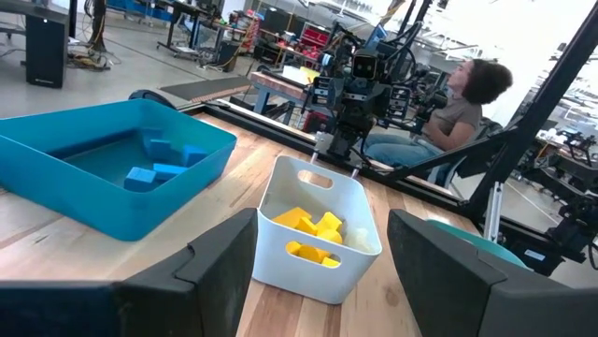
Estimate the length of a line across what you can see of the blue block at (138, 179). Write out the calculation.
Physical size: about 3.0 cm
Edges: (126, 177), (152, 183)
Size in the image = sqrt((152 - 126)^2 + (183 - 177)^2) = 27 px
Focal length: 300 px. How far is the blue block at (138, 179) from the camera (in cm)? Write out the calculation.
Depth = focal length * physical size / size in the image = 300 * 3.0 / 27 = 33.3 cm
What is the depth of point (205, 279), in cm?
6.1
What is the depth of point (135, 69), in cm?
377.8
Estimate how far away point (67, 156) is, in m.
0.40
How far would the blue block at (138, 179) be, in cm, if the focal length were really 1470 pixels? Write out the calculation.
Depth = focal length * physical size / size in the image = 1470 * 3.0 / 27 = 163.3 cm
